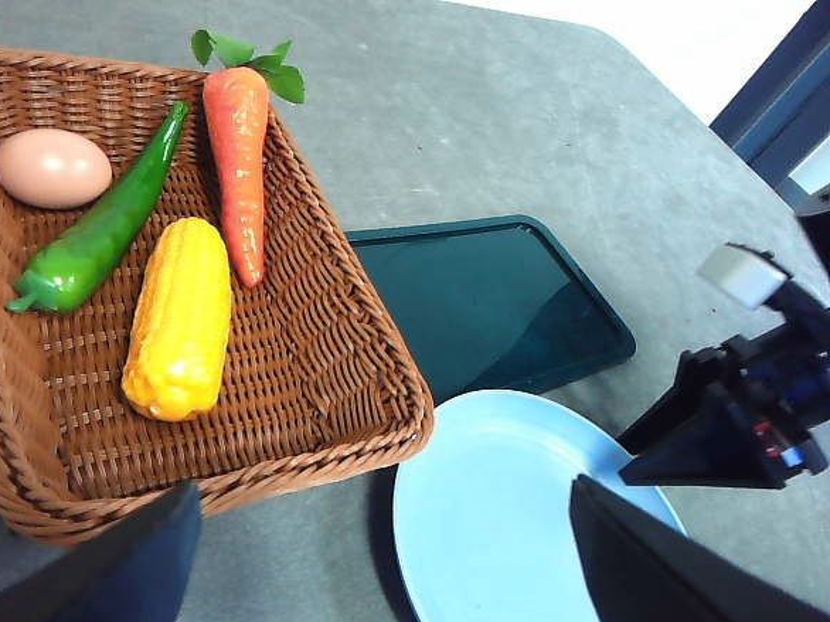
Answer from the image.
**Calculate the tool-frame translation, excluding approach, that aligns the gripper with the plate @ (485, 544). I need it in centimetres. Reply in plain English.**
Aligning the claw with the plate @ (485, 544) in the gripper's own frame takes 5.4 centimeters right and 16.4 centimeters down.

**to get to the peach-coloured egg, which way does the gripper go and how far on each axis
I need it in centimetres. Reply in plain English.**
The fingertips need to go 18.5 centimeters left, 3.7 centimeters up and 25.5 centimeters forward.

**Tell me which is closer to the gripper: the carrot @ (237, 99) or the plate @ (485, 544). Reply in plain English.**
Should be the plate.

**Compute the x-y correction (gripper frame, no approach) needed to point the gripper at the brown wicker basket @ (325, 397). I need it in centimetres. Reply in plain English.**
The alignment correction needed for the brown wicker basket @ (325, 397) in the gripper's frame is 3.6 centimeters left and 8.4 centimeters down.

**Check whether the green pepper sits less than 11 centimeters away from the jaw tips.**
no

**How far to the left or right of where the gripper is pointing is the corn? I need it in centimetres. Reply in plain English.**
Estimate: 9.8 centimeters left.

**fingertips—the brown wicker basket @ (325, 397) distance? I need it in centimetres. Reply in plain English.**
About 23.9 centimeters.

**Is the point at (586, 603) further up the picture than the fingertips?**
No.

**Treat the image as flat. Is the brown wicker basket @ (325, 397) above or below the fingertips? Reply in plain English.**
In the image, the brown wicker basket @ (325, 397) is above the fingertips.

